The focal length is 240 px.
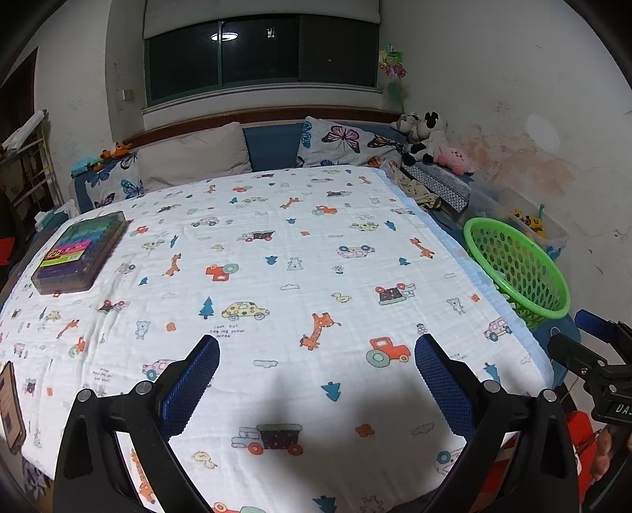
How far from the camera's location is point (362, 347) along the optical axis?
22.6 centimetres

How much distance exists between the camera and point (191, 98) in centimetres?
142.1

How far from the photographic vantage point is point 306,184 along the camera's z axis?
53.8 cm

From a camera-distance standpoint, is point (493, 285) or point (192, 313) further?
point (493, 285)

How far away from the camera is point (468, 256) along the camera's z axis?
33.2cm

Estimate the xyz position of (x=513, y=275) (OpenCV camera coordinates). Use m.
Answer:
(0.473, 0.017, 0.437)

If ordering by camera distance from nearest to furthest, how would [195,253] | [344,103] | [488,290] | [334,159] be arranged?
[488,290]
[195,253]
[334,159]
[344,103]

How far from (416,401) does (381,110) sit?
7.084 ft

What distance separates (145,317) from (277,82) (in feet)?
6.92

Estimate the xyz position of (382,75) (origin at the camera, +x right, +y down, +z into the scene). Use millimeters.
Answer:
(603, -1725, 1598)

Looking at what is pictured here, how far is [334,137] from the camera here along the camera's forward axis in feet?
3.79

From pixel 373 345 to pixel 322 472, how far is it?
0.430 feet

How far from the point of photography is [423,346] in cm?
10.2

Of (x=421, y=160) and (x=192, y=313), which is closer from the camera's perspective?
(x=192, y=313)

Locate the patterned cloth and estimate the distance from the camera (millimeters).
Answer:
(276, 276), 301 millimeters

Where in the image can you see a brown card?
(10, 406)

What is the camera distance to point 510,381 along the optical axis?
178mm

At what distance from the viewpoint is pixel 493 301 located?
26.3 cm

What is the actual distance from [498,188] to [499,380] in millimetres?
1135
